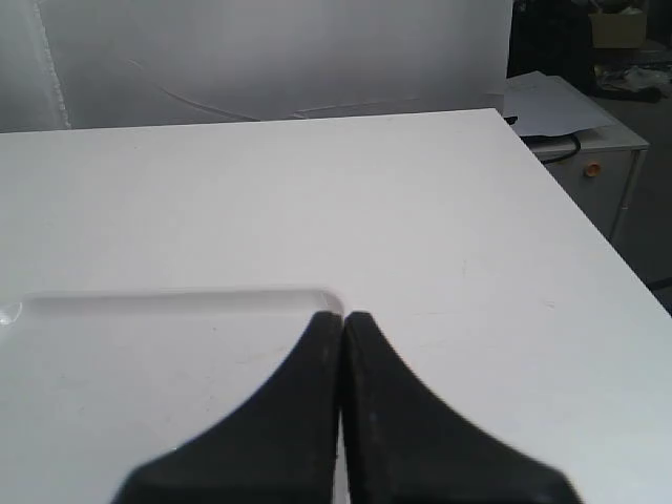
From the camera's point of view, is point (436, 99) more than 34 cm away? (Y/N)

Y

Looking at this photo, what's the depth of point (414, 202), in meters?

0.517

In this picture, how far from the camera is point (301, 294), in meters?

0.399

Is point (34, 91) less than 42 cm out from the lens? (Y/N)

N

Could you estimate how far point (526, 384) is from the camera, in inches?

12.9

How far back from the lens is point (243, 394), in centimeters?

32.7

